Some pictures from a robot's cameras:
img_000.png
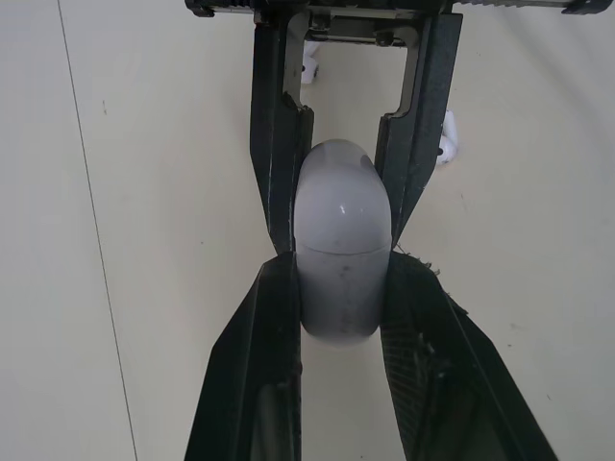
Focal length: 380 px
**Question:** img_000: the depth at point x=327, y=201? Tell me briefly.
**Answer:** 77 millimeters or so.

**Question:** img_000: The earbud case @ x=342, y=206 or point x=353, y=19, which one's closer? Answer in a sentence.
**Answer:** The earbud case @ x=342, y=206 is the nearer one.

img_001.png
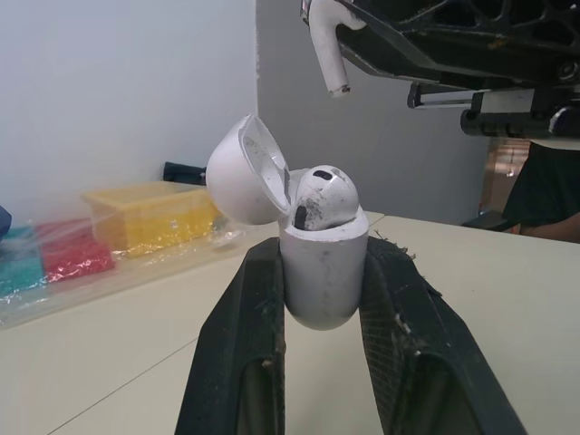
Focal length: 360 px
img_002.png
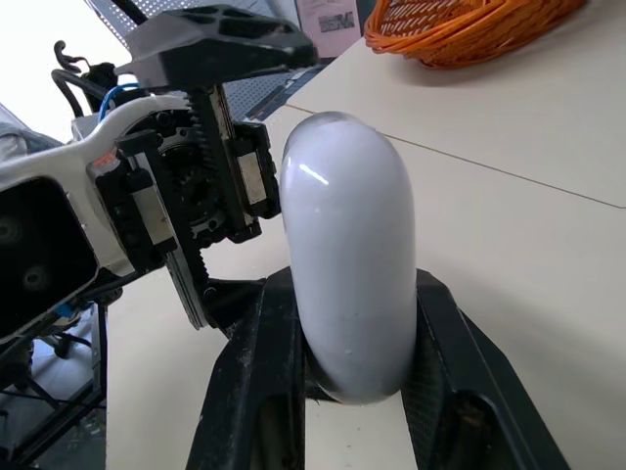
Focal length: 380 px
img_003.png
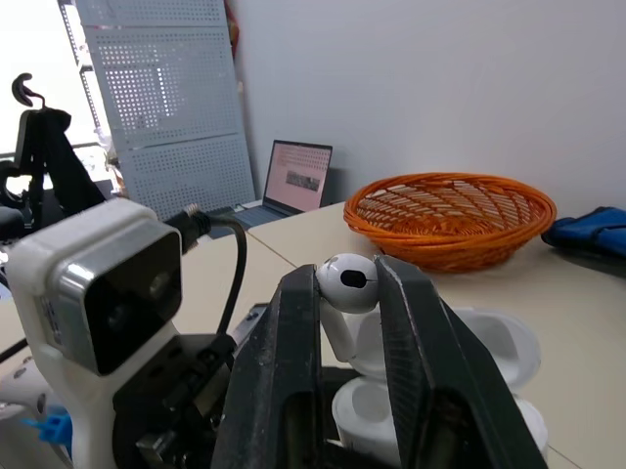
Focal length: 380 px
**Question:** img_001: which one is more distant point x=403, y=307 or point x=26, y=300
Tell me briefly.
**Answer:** Point x=26, y=300, by depth.

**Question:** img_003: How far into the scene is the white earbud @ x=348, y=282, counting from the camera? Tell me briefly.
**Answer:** About 97 millimeters from the camera.

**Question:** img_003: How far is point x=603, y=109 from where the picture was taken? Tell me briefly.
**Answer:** Around 543 millimeters.

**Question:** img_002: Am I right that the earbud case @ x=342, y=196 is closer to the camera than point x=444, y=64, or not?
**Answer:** Yes.

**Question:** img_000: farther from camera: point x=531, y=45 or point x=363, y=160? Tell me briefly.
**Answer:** Farther: point x=531, y=45

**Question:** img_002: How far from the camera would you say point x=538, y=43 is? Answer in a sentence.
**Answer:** I'd estimate 397 millimeters.

